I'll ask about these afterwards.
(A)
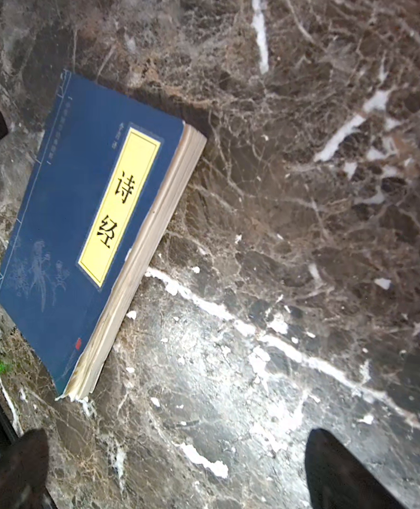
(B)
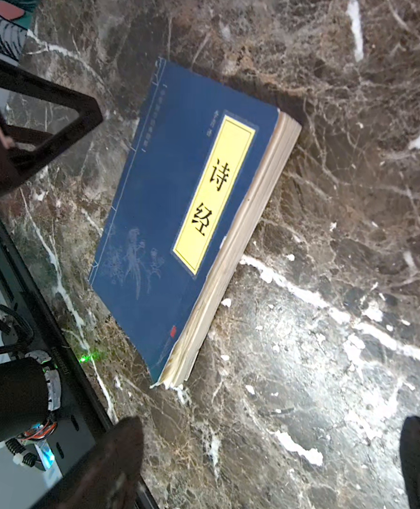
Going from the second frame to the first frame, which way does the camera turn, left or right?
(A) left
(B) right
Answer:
(B)
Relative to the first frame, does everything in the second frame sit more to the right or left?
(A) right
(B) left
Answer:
(A)
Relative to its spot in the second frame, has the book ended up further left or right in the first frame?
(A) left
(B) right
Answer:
(A)
